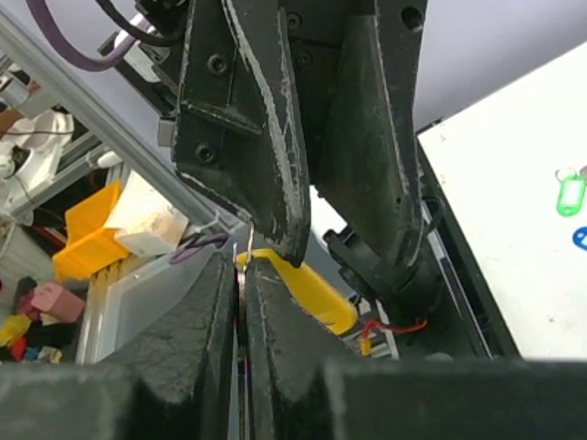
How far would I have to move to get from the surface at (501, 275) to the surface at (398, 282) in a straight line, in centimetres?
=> 12 cm
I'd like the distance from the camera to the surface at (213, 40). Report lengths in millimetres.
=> 184 mm
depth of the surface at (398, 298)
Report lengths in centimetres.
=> 57 cm
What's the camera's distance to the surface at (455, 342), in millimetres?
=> 568 mm
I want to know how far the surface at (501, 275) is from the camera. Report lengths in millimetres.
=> 593 mm
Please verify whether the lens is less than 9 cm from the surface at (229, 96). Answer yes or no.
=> no
